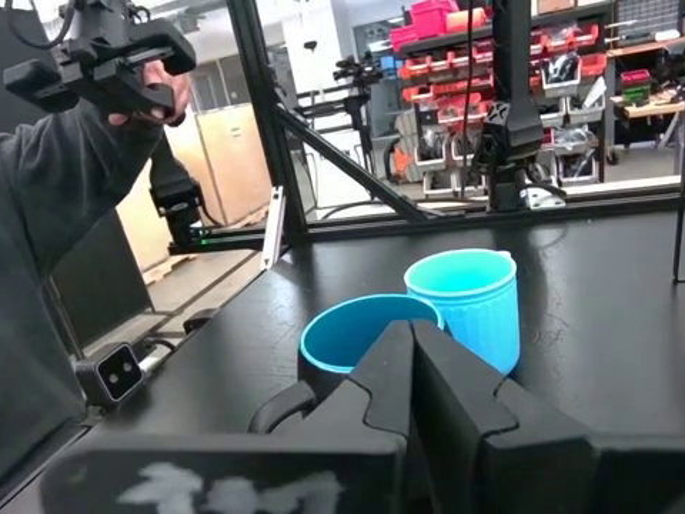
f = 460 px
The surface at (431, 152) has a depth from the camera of 2.54 m.
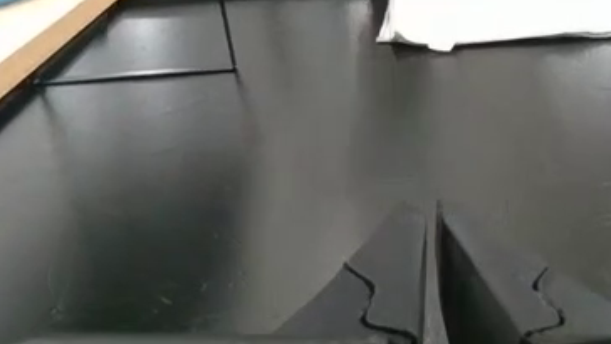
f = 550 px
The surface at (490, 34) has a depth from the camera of 0.52 m.
